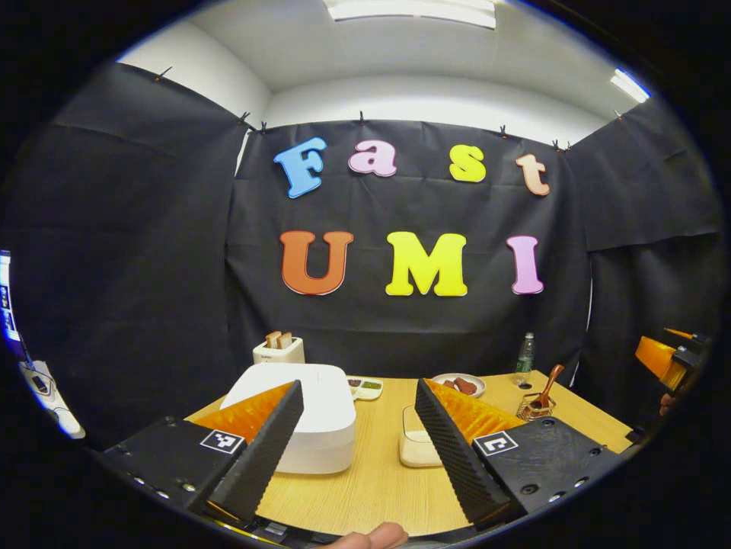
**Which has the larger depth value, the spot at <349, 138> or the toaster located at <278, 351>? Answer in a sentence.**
The spot at <349, 138> is the farther one.

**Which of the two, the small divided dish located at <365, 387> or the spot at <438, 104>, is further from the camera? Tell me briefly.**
Looks like the spot at <438, 104>.

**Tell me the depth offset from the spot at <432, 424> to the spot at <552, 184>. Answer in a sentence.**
It's 82.0 cm deeper.

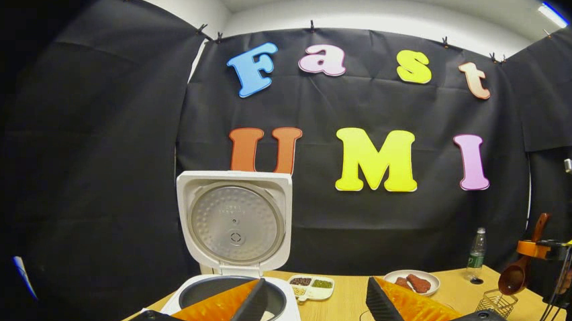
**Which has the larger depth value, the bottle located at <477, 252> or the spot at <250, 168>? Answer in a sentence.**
The spot at <250, 168> is the farther one.

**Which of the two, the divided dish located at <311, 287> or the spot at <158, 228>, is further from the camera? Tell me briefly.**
Looks like the spot at <158, 228>.

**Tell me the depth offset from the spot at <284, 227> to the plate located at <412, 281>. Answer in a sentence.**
It's 11.5 cm deeper.

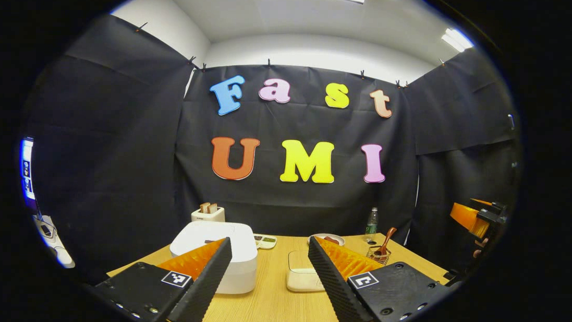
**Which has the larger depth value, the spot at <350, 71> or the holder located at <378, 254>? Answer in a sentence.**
The spot at <350, 71> is the farther one.

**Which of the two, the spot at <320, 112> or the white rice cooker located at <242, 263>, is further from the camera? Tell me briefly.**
Looks like the spot at <320, 112>.

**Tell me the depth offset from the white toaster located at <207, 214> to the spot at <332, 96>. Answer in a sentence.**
It's 42.7 cm deeper.

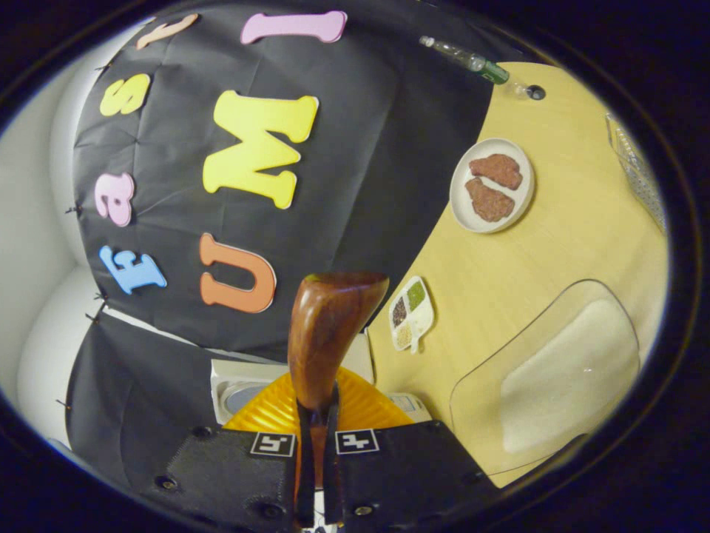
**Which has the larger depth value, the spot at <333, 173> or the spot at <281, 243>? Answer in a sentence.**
The spot at <281, 243> is the farther one.

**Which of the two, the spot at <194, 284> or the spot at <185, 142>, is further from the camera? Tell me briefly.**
Looks like the spot at <194, 284>.

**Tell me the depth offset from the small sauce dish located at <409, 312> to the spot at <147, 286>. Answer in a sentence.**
It's 10.7 cm deeper.

